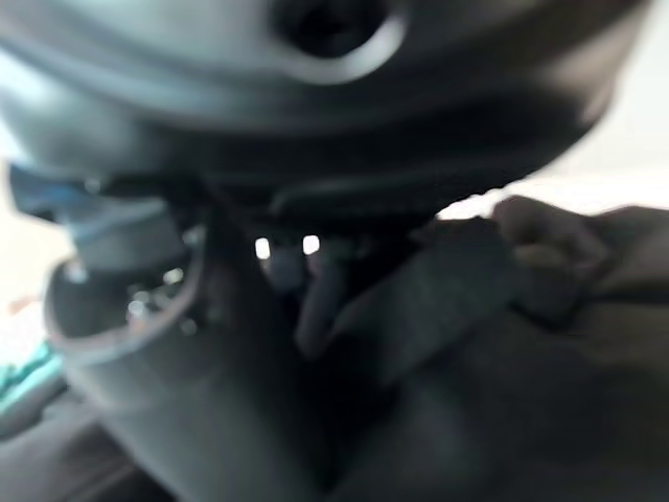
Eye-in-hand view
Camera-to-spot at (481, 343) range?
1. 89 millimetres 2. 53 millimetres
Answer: 1. 89 millimetres
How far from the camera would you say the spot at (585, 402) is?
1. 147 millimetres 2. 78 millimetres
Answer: 2. 78 millimetres
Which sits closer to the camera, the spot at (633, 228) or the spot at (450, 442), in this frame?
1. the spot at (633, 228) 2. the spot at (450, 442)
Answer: 2. the spot at (450, 442)
